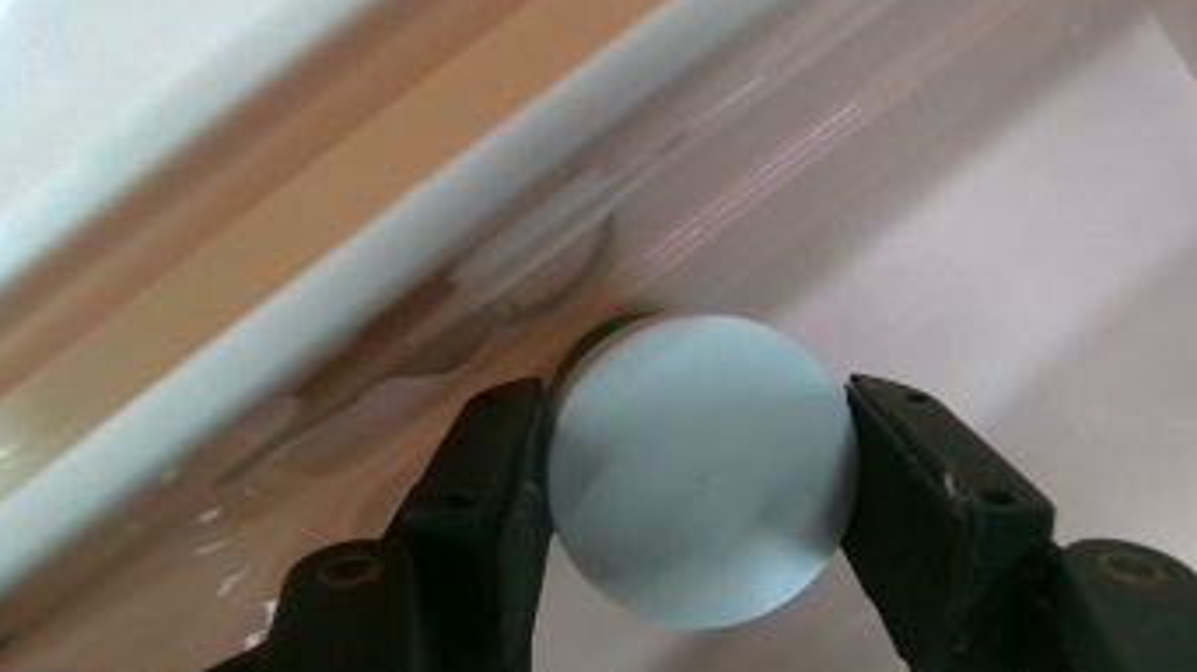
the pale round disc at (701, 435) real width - 3.8 cm
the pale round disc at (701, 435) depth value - 9.3 cm
